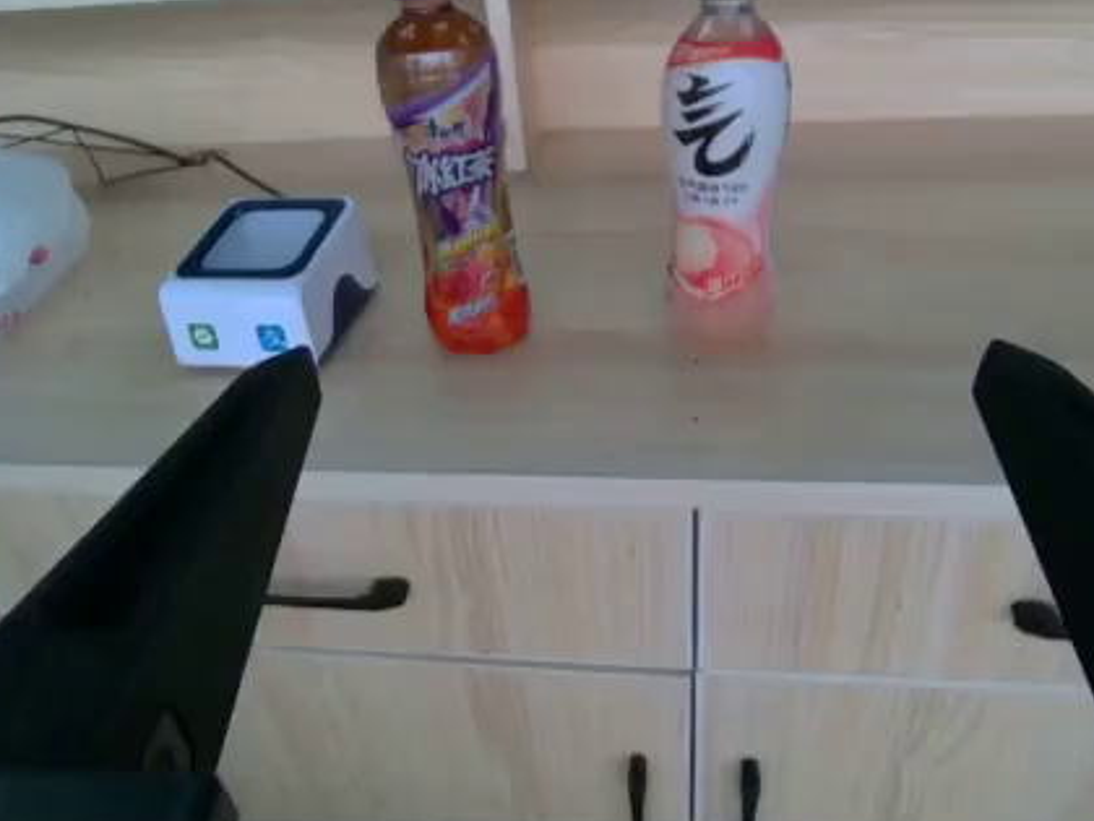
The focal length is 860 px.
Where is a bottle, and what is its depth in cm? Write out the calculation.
Pixel: (433, 53)
Opposite edges: (404, 158), (500, 145)
Size in pixels = √((500 - 404)² + (158 - 145)²) = 97 px
Actual size ≈ 5.0 cm
Distance from the camera = focal length × actual size / size in pixels = 860 × 5.0 / 97 = 44.3 cm
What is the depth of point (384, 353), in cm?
54.5
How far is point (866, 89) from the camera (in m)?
0.759
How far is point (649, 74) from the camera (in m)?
0.773
